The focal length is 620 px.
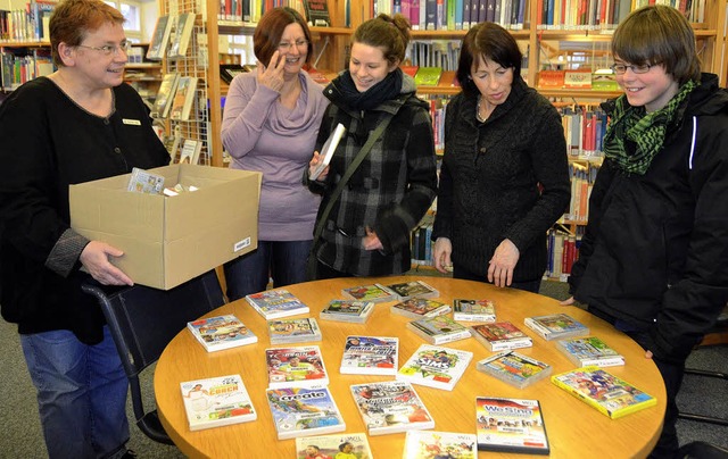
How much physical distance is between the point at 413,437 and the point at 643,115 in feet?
3.57

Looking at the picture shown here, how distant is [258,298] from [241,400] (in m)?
0.61

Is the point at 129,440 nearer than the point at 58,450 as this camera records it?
No

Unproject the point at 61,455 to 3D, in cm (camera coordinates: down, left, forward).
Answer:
(68, 91, 187)

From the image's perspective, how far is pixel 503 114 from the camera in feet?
6.47

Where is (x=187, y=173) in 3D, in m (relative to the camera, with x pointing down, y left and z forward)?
(-0.18, 0.58, 2.03)

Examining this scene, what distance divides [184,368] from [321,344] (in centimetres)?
34

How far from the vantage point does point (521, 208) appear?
2018 millimetres

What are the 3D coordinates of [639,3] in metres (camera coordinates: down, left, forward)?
(-1.39, -1.70, 3.81)

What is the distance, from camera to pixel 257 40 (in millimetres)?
2307

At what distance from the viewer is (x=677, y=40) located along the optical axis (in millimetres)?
1537

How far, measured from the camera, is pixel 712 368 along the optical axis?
10.7 ft

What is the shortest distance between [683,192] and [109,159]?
1.57m

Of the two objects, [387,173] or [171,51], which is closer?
[387,173]

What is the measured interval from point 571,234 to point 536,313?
2626 mm

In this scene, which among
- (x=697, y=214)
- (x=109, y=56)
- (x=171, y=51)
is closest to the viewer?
(x=697, y=214)

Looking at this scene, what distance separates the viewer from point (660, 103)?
63.9 inches

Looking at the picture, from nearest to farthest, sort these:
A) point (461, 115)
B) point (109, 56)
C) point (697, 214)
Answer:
point (697, 214) < point (109, 56) < point (461, 115)

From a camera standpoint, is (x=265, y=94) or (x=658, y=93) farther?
(x=265, y=94)

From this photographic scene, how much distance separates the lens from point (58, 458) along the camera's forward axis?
187 centimetres

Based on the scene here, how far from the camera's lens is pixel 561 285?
453 centimetres

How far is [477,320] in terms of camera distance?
5.69 ft

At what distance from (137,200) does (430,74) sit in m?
3.02
